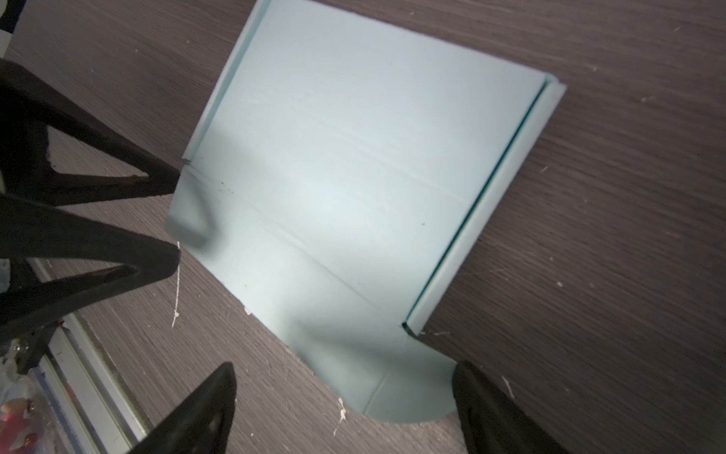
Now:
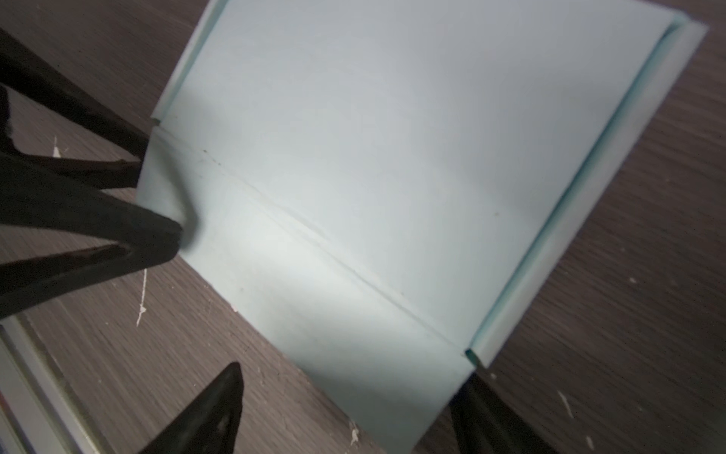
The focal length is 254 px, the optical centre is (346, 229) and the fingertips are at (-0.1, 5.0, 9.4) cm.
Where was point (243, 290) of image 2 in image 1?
[247, 286]
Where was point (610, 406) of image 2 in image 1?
[543, 388]
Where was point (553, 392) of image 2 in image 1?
[497, 377]
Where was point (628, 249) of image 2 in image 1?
[555, 258]
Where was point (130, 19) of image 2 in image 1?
[163, 78]
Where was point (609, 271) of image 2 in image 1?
[540, 277]
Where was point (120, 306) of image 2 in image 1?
[159, 312]
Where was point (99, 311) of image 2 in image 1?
[142, 316]
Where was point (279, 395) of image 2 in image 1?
[283, 382]
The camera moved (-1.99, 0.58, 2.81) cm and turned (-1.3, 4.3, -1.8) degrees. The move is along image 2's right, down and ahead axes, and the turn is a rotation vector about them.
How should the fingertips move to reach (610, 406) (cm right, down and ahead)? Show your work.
In image 1: (543, 388)
Lens distortion: small
With the camera's turn undone = (543, 388) rotated by (1.3, -4.3, 1.8) degrees = (507, 378)
Parallax in x = 507 - 610 = -103 px
Pixels from centre = 507 - 346 = 161 px
Depth = (focal length × move right - pixels from centre × move ahead) / parallax = (254 × (-1.99) - 161 × 2.81) / (-103) = (-505.46 - 452.41) / (-103) = -957.87 / (-103) = 9.3 cm
Right of the camera ≈ 9.7 cm
Down from the camera ≈ 6.1 cm
Offset = (right, down, depth) - fingertips = (9.7, 6.1, 9.3) - (-0.1, 5.0, 9.4) = (9.8, 1.1, -0.1) cm
Between the fingers? no
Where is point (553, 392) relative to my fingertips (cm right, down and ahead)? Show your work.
In image 1: (497, 377)
Lens distortion: small
With the camera's turn undone = (497, 377) rotated by (1.3, -4.3, 1.8) degrees = (466, 368)
Parallax in x = 466 - 553 = -87 px
Pixels from centre = 466 - 346 = 120 px
Depth = (focal length × move right - pixels from centre × move ahead) / parallax = (254 × (-1.99) - 120 × 2.81) / (-87) = (-505.46 - 337.2) / (-87) = -842.66 / (-87) = 9.7 cm
Right of the camera ≈ 7.9 cm
Down from the camera ≈ 5.8 cm
Offset = (right, down, depth) - fingertips = (7.9, 5.8, 9.7) - (-0.1, 5.0, 9.4) = (8.0, 0.8, 0.3) cm
Between the fingers? no
